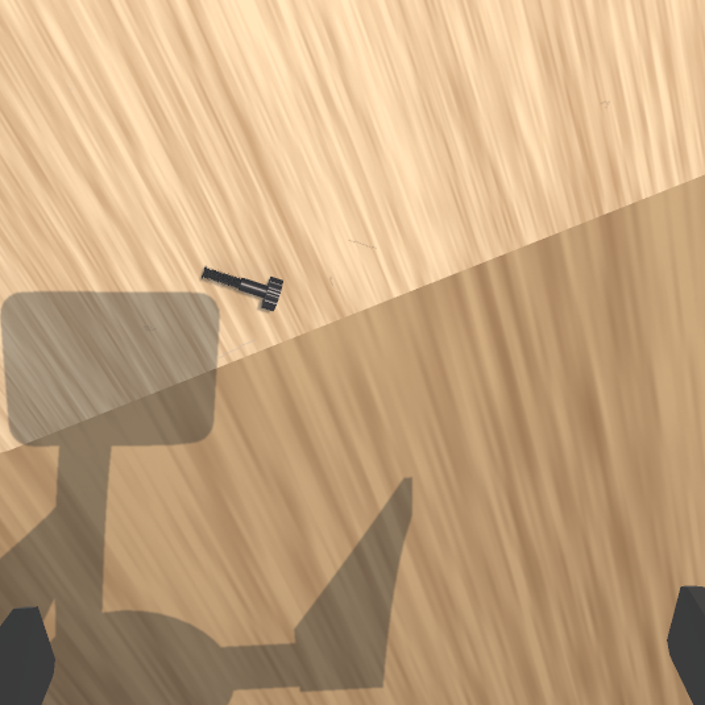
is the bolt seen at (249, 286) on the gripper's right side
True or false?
false

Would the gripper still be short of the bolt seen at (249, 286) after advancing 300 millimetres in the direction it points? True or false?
false

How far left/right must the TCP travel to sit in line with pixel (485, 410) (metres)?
right: 0.045 metres

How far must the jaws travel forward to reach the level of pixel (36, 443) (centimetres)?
10.7 centimetres

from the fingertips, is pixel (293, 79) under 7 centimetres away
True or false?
false

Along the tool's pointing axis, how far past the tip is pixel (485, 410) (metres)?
0.115 metres

